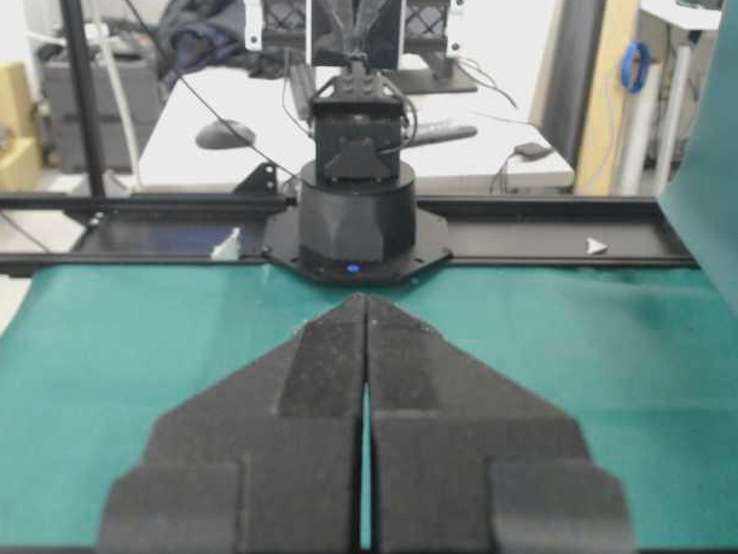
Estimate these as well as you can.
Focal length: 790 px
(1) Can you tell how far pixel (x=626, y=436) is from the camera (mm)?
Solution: 590 mm from the camera.
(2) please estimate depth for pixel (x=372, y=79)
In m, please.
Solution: Somewhere near 0.705 m.
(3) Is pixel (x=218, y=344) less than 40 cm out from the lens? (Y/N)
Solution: N
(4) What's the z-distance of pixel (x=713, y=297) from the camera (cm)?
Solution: Somewhere near 77.7 cm.
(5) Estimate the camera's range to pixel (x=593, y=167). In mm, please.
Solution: I'd say 1690 mm.
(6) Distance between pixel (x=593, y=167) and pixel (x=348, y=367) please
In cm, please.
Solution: It comes to 166.5 cm.
